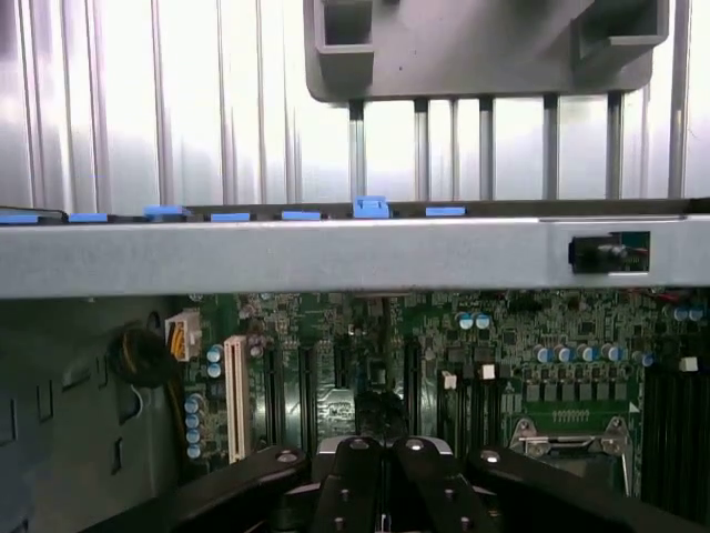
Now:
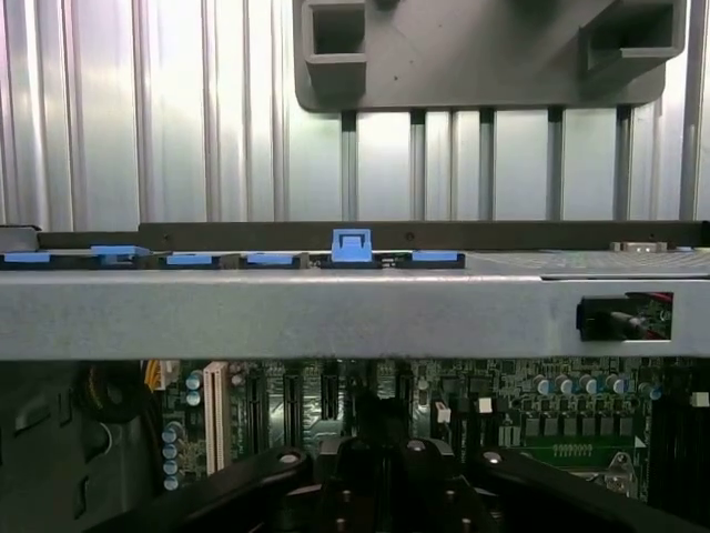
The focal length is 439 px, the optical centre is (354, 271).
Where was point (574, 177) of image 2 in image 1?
[568, 159]
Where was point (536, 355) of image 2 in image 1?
[534, 288]
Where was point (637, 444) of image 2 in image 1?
[631, 409]
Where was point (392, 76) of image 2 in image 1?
[397, 66]
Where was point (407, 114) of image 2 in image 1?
[411, 103]
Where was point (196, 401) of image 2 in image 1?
[217, 373]
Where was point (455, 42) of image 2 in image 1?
[455, 34]
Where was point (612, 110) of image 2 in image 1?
[604, 96]
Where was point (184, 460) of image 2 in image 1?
[205, 430]
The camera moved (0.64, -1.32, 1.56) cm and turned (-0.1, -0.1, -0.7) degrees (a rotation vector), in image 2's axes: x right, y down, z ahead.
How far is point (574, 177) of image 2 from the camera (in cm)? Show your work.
Match in image 1: (568, 159)
Lens distortion: small
Corrected for the turn = (568, 159) rotated by (0.1, 0.1, 0.7) degrees = (570, 161)
Parallax in y = 161 - 177 = -16 px
Pixels from centre = 161 - 271 = -110 px
Depth = (focal length × move down - pixels from centre × move ahead) / parallax = (439 × (-1.32) - (-110) × 1.56) / (-16) = (-579.48 - (-171.6)) / (-16) = -407.88 / (-16) = 25.5 cm
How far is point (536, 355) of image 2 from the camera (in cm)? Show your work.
Match in image 1: (534, 288)
Lens distortion: small
Corrected for the turn = (534, 288) rotated by (0.1, 0.1, 0.7) degrees = (535, 289)
Parallax in y = 289 - 355 = -66 px
Pixels from centre = 289 - 271 = 18 px
Depth = (focal length × move down - pixels from centre × move ahead) / parallax = (439 × (-1.32) - 18 × 1.56) / (-66) = (-579.48 - 28.08) / (-66) = -607.56 / (-66) = 9.2 cm
